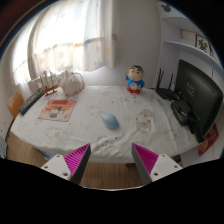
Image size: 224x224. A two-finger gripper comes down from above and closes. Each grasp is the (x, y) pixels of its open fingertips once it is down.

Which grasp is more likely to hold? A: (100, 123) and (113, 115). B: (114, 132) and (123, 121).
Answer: A

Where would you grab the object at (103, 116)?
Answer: [[101, 121], [118, 120]]

